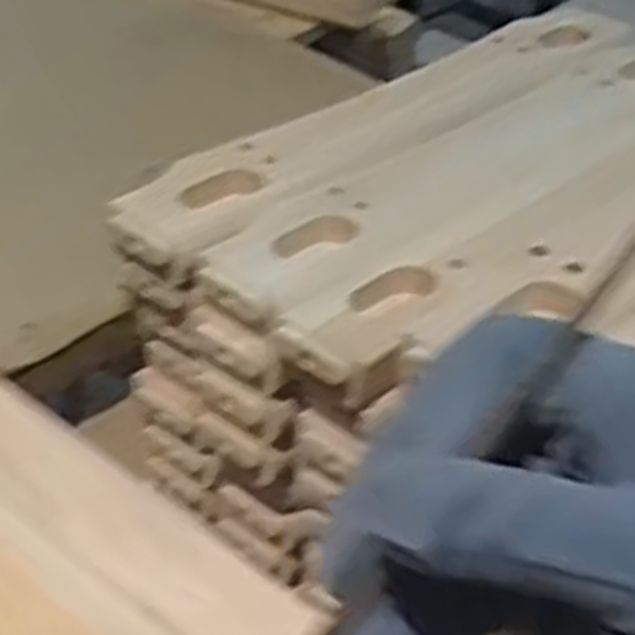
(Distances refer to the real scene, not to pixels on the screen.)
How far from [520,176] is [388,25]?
3.103ft

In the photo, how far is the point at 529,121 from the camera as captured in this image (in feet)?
2.715

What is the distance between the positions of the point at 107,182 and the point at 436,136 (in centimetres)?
40.6

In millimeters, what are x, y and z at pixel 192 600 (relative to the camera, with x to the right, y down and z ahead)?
(-44, 99, 401)

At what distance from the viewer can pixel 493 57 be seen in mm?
903

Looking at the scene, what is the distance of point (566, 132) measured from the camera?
82.2 centimetres

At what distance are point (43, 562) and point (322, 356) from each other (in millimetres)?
210

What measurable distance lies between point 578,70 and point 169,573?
2.011 feet

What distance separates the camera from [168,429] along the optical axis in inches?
29.56

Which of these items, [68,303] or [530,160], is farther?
[68,303]

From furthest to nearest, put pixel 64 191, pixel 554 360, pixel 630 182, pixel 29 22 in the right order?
pixel 29 22 > pixel 64 191 > pixel 630 182 > pixel 554 360

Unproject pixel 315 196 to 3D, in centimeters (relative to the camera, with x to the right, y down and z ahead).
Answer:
(-0.1, -7.3, 71.7)

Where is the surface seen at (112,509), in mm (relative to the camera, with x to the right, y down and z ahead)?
(-78, 73, 441)

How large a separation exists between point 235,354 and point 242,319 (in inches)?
0.80

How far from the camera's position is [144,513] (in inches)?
17.34

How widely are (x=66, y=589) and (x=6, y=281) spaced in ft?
1.983

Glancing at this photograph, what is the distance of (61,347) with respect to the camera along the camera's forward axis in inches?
35.77

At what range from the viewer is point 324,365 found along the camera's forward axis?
23.12 inches

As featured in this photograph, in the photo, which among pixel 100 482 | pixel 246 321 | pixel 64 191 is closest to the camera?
pixel 100 482

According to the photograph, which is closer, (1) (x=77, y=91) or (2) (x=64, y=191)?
(2) (x=64, y=191)

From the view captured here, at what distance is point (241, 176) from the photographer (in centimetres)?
73.5

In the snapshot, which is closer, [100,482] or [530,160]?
[100,482]

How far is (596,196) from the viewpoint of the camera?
76.1cm
